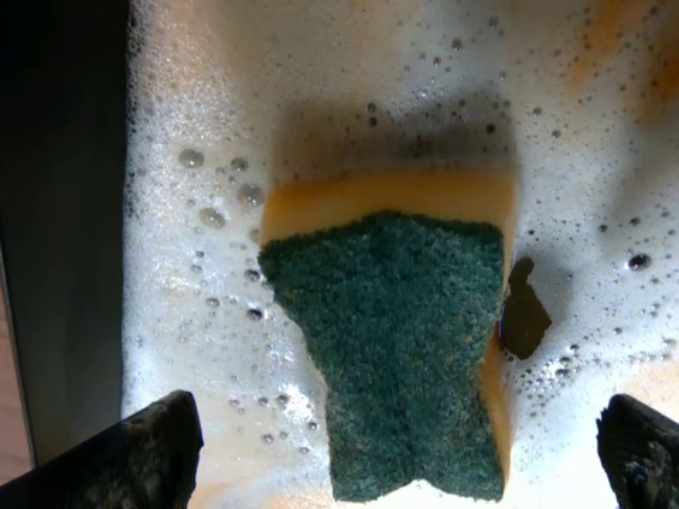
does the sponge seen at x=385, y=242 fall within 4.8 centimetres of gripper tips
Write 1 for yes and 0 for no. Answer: 1
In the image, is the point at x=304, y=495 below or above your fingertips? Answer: below
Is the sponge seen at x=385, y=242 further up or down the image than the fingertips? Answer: up
